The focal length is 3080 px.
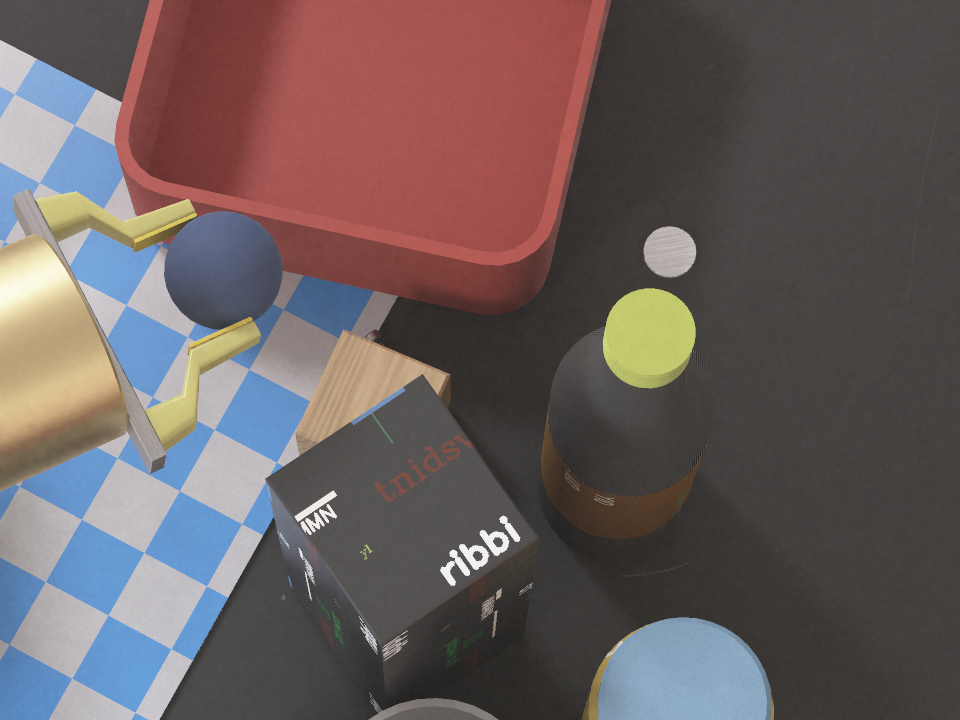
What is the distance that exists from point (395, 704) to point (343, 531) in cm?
14.8

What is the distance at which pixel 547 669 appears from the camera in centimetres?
122.5

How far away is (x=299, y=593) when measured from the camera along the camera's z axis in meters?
1.211

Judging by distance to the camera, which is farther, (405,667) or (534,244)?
(534,244)

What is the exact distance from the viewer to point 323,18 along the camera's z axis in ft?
4.233

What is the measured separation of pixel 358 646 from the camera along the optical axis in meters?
1.113

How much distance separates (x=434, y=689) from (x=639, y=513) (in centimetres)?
11.4

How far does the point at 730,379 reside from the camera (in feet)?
4.124

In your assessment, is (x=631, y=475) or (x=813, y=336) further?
(x=813, y=336)

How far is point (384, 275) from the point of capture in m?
1.238

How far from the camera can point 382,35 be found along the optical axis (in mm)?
1288

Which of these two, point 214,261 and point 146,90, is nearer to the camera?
point 214,261

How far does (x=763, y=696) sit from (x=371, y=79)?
1.098 feet

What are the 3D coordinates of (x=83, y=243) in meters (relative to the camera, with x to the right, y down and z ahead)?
(-0.163, -0.048, 1.266)

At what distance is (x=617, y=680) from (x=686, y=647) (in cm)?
2.8

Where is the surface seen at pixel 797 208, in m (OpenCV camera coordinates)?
(0.132, -0.063, 1.277)

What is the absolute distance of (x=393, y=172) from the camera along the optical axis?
127.3 centimetres
